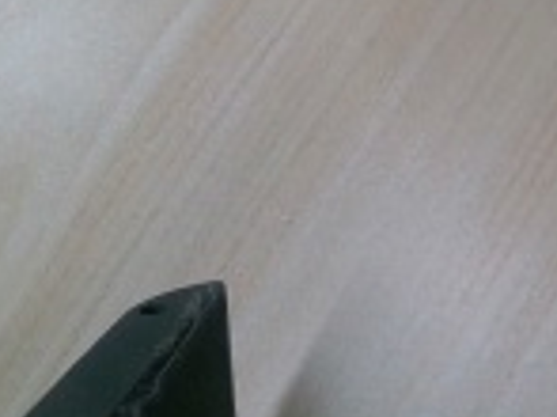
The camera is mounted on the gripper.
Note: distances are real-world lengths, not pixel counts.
Point (259,331) and point (395,415) are 1.0 inches apart.
Between point (39,187) and point (62,259), the distance is 0.6 inches.
Of point (39,187) and point (259,331), the more distant from the viewpoint is point (39,187).
